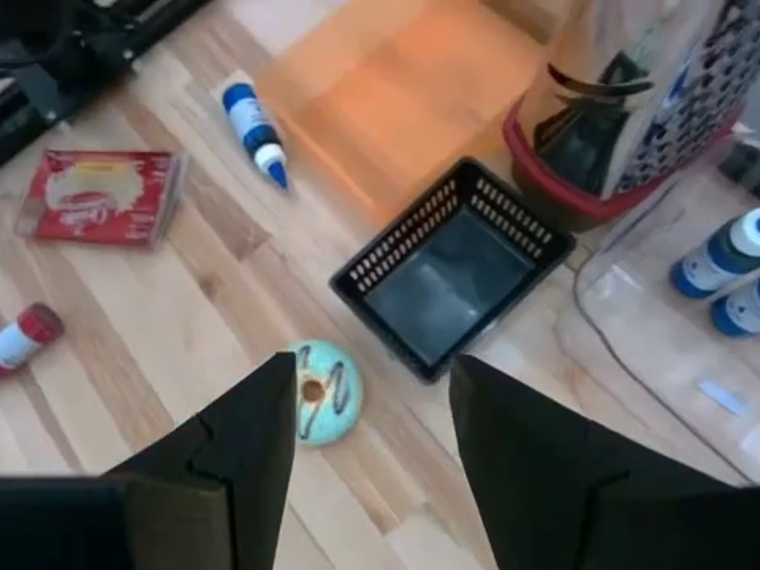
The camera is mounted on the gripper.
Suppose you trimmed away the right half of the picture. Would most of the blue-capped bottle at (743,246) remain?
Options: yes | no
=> no
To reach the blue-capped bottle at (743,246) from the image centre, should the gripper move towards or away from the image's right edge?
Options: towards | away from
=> towards
